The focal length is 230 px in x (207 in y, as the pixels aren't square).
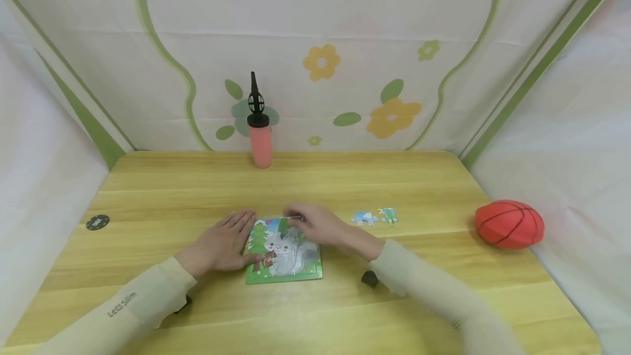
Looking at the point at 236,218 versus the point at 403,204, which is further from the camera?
the point at 403,204

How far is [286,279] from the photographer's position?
44.6cm

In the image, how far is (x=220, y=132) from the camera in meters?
0.618

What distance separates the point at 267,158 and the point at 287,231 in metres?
0.233

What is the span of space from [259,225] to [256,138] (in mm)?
232

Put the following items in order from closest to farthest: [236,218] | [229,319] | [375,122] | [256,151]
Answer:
[229,319], [236,218], [256,151], [375,122]

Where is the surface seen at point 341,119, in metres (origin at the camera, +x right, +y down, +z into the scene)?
(0.072, -0.178, 0.631)

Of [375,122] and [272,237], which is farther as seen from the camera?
[375,122]

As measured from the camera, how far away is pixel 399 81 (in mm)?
566

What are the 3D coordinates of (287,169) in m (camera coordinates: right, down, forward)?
(-0.080, -0.025, 0.632)

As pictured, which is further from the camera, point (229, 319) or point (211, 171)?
point (211, 171)

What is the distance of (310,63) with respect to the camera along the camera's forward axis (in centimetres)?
49.1

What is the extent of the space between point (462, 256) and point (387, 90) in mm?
475

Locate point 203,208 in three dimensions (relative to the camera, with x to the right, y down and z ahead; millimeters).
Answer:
(-255, 77, 518)

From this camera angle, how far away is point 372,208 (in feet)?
1.914

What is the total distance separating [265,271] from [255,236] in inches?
3.39

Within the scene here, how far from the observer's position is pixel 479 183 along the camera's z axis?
69.3 centimetres

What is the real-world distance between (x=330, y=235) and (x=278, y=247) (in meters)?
0.148

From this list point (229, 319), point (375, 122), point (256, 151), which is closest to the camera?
point (229, 319)

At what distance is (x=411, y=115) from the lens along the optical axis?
0.658m

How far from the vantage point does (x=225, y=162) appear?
24.80 inches

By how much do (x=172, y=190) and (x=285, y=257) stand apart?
31.1cm

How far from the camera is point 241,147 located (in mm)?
674
